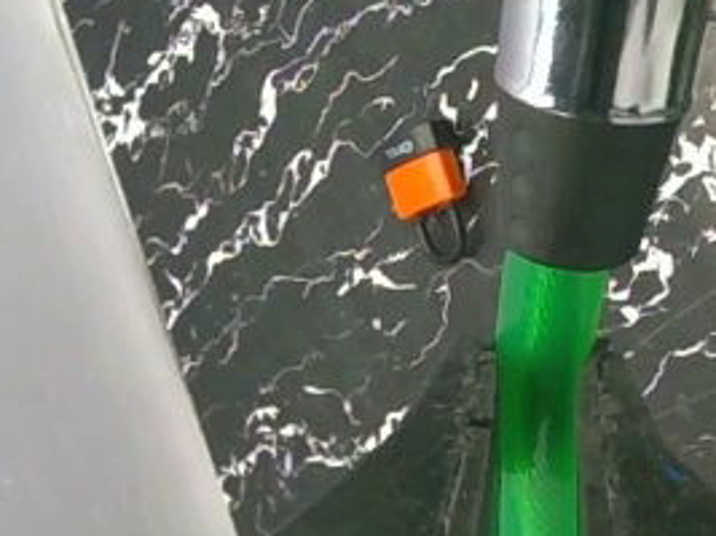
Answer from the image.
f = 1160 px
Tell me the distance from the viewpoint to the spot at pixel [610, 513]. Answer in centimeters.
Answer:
It's about 9.0 cm away.
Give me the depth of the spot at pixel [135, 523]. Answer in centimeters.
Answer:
Its depth is about 78.0 cm.
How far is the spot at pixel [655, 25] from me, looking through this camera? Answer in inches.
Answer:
It's 4.3 in away.
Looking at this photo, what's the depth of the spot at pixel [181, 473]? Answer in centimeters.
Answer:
Looks like 81.1 cm.
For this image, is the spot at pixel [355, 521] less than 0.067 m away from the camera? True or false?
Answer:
False
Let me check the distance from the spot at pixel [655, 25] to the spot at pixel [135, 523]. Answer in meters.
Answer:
Best guess: 0.715 m.
